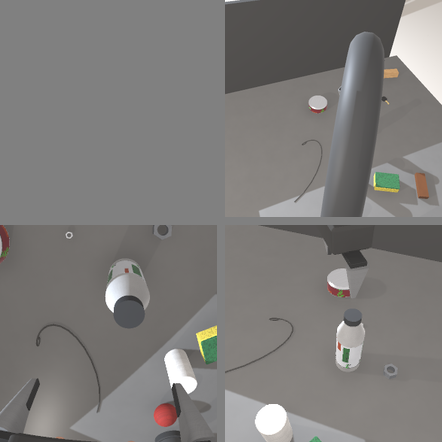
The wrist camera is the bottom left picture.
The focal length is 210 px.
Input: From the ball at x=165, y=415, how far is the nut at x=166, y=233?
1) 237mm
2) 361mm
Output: 2
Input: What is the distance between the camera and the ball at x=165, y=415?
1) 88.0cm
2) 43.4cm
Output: 2
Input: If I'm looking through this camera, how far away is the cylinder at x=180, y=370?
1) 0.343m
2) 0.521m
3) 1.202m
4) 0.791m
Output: 1
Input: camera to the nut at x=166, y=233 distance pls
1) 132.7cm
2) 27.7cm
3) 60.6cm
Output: 2
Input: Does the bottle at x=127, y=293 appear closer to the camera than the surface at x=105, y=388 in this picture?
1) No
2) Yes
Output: 2
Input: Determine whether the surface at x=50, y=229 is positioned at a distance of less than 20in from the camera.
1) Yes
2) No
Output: 1
